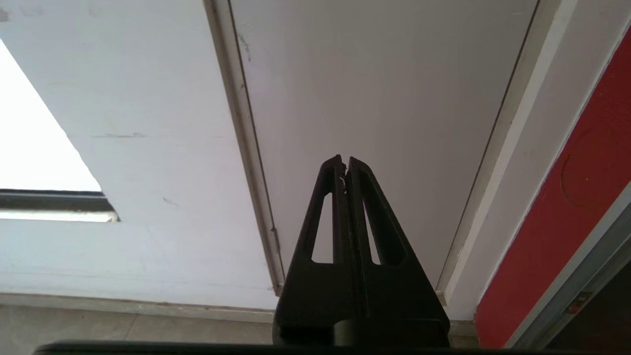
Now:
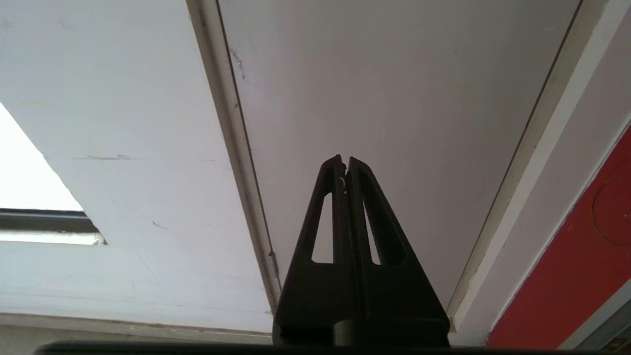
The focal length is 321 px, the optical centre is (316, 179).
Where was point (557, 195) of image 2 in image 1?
[531, 166]
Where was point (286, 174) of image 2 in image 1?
[287, 151]
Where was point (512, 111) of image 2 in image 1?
[489, 90]
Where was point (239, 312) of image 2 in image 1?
[243, 289]
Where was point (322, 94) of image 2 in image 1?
[319, 75]
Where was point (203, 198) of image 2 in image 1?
[211, 174]
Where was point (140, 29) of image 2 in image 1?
[159, 15]
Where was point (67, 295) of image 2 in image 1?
[80, 274]
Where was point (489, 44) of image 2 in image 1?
[465, 28]
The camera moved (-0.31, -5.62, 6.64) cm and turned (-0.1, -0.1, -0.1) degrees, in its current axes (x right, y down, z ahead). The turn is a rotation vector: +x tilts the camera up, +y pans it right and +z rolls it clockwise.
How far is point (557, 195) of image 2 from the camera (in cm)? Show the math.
Same point in image 1: (531, 166)
Lens distortion: small
With the camera's turn undone = (531, 166) rotated by (0.1, 0.1, 0.1) degrees = (532, 166)
Shift in y = 166 - 195 = -29 px
Pixels from centre = 166 - 179 = -13 px
Depth = (focal length × move down - pixels from centre × move ahead) / shift = (321 × (-5.62) - (-13) × 6.64) / (-29) = (-1804.02 - (-86.32)) / (-29) = -1717.7 / (-29) = 59.2 cm
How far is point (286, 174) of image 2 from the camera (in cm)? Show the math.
Same point in image 1: (287, 151)
Lens distortion: small
With the camera's turn undone = (287, 151) rotated by (0.1, 0.1, 0.1) degrees = (288, 150)
Shift in y = 150 - 174 = -24 px
Pixels from centre = 150 - 179 = -29 px
Depth = (focal length × move down - pixels from centre × move ahead) / shift = (321 × (-5.62) - (-29) × 6.64) / (-24) = (-1804.02 - (-192.56)) / (-24) = -1611.46 / (-24) = 67.1 cm
